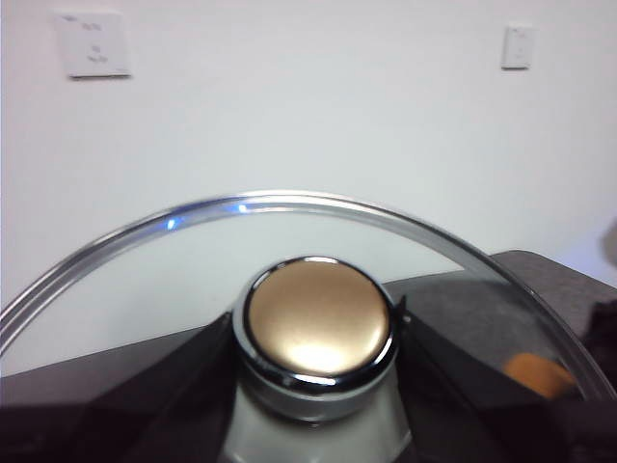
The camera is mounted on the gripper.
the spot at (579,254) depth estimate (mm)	1297
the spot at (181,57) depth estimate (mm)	679
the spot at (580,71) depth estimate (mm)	1045
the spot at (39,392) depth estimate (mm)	706
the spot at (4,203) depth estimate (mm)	653
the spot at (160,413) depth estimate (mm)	77
